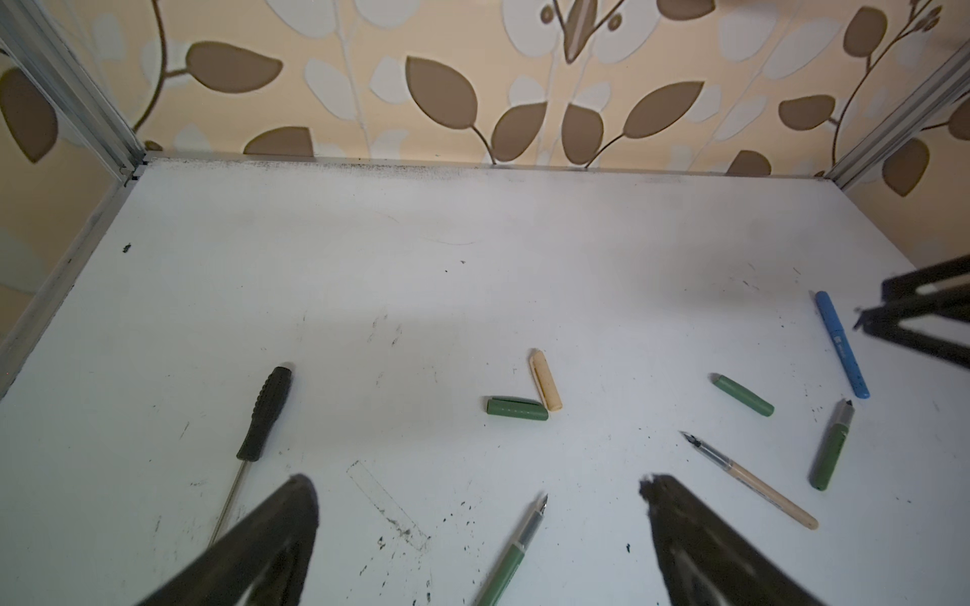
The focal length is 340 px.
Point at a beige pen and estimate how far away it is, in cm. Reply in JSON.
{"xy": [725, 463], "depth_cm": 31.9}
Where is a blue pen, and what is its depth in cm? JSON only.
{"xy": [823, 301], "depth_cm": 44.5}
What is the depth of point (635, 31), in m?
0.43
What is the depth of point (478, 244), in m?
0.44
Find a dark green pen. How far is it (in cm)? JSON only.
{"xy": [513, 556], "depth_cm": 25.9}
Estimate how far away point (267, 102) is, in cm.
44.6
